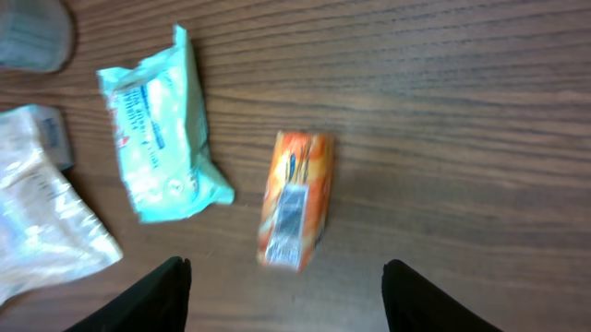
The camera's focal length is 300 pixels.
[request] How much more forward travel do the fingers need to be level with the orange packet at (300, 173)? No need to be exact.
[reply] 7 cm.
